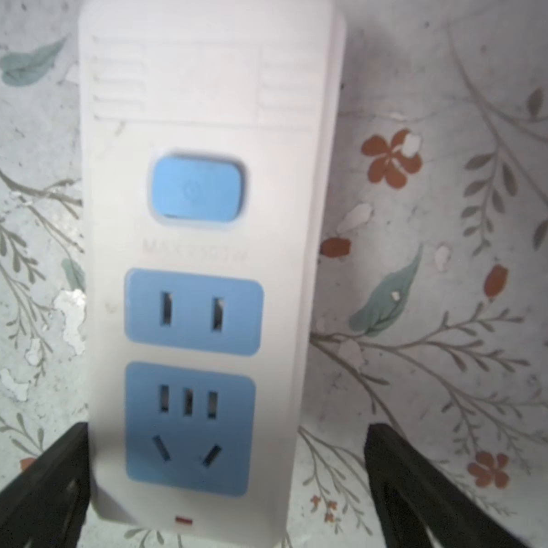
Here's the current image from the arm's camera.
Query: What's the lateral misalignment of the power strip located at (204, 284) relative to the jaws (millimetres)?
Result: 7 millimetres left
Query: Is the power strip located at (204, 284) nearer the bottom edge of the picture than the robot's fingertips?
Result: no
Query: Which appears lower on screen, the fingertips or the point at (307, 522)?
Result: the point at (307, 522)
